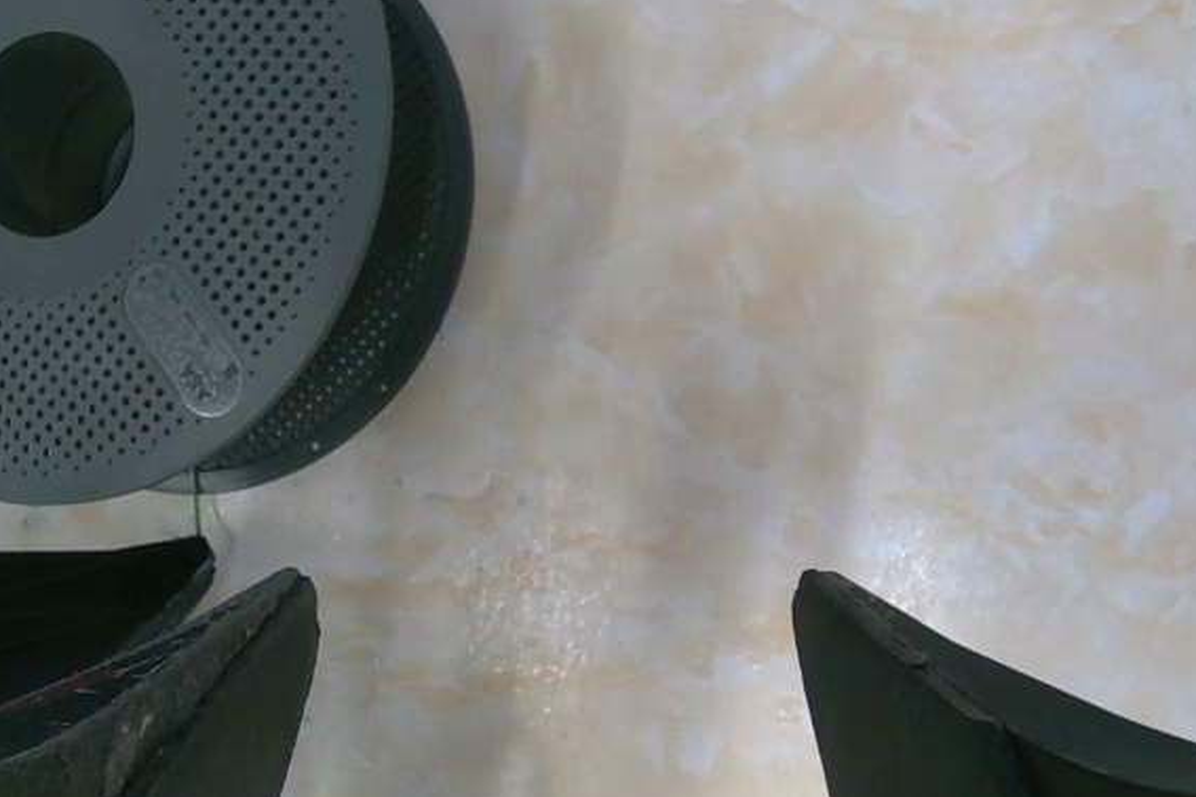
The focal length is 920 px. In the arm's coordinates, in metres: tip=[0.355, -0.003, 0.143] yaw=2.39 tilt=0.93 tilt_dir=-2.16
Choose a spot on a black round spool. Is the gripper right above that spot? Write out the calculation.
Black round spool: pixel (72, 138)
Spot straight below the gripper: (656, 549)
Error right in the image ≈ -0.180 m
Error up in the image ≈ 0.128 m
Image right, in the arm's axes = (cos(yaw), sin(yaw)) = (cos(2.39), sin(2.39)) = (-0.731, 0.683)
Image up, in the arm's axes = (-sin(yaw), cos(yaw)) = (-0.683, -0.731)
Move = error right × image right + error up × image up = -0.180 × (-0.731, 0.683) + 0.128 × (-0.683, -0.731) = (0.044, -0.217) m
New position = tip + move = (0.355, -0.003) + (0.044, -0.217) = (0.399, -0.220) m
Length of the move = √(0.044² + (-0.217)²) = 0.221 m
Lined up (within 0.02 m)? 0.221 ≥ 0.02, so no
